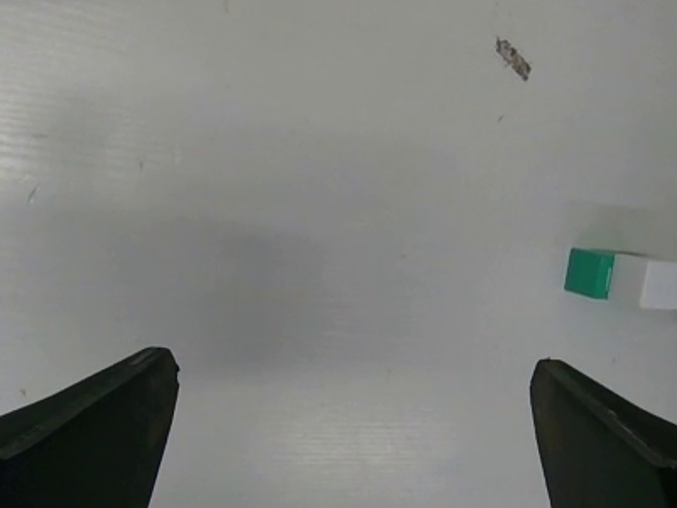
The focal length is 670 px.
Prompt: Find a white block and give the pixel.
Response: (667, 284)

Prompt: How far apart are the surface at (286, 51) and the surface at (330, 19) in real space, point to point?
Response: approx. 3.0 cm

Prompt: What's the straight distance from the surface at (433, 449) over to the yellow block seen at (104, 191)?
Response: not in this picture

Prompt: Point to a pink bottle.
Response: not in this picture

